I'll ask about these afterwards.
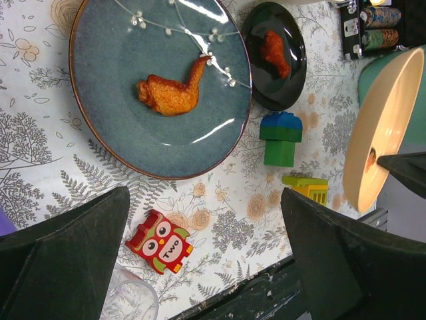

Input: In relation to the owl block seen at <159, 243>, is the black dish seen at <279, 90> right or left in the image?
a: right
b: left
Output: a
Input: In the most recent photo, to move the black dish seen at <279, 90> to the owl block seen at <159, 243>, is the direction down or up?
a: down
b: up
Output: a
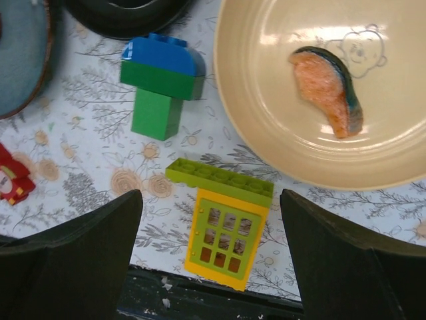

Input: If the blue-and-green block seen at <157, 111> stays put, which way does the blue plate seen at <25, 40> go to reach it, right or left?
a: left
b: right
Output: b
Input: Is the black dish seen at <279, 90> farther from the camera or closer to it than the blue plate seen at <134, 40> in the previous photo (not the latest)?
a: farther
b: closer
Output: a
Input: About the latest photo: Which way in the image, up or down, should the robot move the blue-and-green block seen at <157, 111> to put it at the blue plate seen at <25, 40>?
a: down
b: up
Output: b
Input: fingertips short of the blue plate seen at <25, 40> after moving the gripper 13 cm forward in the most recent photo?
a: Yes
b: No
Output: a
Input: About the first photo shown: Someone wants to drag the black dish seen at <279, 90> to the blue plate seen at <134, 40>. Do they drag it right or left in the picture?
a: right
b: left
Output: b
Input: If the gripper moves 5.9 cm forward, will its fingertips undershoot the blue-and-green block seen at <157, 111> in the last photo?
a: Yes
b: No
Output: a
